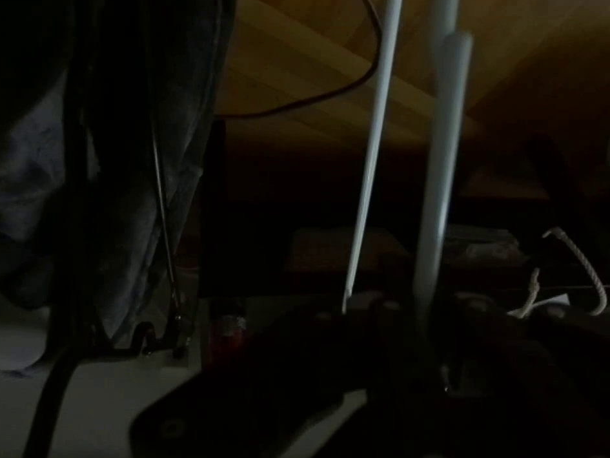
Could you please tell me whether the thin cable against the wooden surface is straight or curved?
The cable is curved.

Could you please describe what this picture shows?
It is a dim view of dark fabric on the left, pale rods and dark gripper parts in the middle, and a wooden surface with a thin dark cable at the top.

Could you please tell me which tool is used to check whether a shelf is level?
A spirit level.

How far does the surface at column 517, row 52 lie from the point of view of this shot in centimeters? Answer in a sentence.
From where the picture was taken, the surface at column 517, row 52 is about 99.3 cm away.

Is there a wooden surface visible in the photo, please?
Yes, there is.

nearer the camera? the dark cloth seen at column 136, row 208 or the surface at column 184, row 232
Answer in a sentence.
Of the dark cloth seen at column 136, row 208 and the surface at column 184, row 232, the lower depth value goes to the dark cloth seen at column 136, row 208.

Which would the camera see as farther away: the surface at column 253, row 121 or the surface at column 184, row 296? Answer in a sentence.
Ranking the surface at column 253, row 121 and the surface at column 184, row 296 by depth, the farther comes out as the surface at column 184, row 296.

